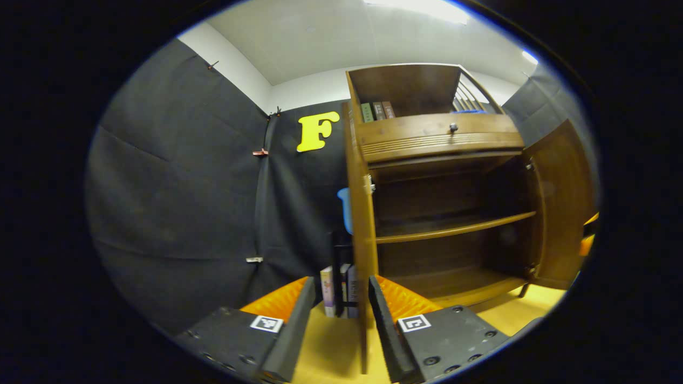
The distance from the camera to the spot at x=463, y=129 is 39.8 cm.
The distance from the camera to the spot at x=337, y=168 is 96.2 cm.
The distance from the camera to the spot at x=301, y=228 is 91.3 cm.
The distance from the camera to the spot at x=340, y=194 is 92.4 cm.
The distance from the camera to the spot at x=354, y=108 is 56.2 cm.
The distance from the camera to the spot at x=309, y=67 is 171.3 cm.
